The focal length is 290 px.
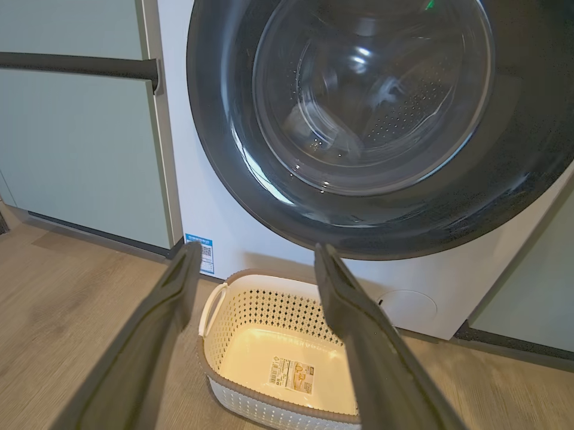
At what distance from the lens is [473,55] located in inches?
13.39

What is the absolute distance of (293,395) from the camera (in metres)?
0.525

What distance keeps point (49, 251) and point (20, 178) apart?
0.220 meters

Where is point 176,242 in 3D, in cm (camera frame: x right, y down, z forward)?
(-27.0, 6.9, 69.6)

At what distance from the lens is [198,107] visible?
42.9 centimetres

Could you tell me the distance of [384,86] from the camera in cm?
40.1

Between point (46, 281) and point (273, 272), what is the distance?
0.603m

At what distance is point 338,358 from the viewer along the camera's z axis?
595mm

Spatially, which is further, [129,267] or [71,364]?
[129,267]

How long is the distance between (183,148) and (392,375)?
52.3cm

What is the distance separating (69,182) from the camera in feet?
2.114

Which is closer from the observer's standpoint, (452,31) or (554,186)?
(452,31)

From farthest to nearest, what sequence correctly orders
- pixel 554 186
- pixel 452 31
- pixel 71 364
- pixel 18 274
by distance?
pixel 18 274, pixel 71 364, pixel 554 186, pixel 452 31

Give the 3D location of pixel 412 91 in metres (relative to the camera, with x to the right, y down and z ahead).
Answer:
(0.163, -0.162, 0.393)

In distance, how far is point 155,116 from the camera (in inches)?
19.56

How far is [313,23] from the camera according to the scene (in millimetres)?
380

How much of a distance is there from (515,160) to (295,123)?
289mm
